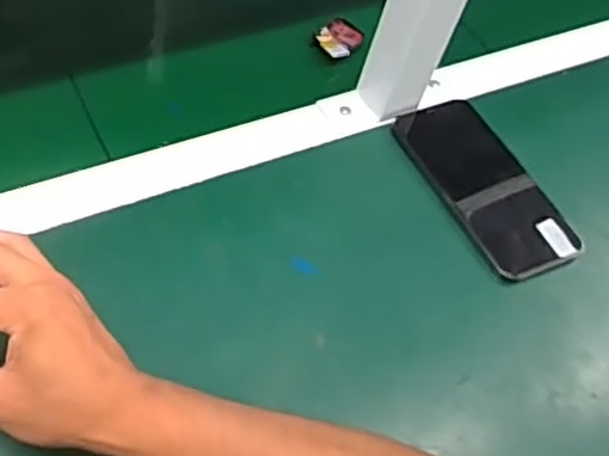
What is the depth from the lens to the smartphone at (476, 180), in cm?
59.0
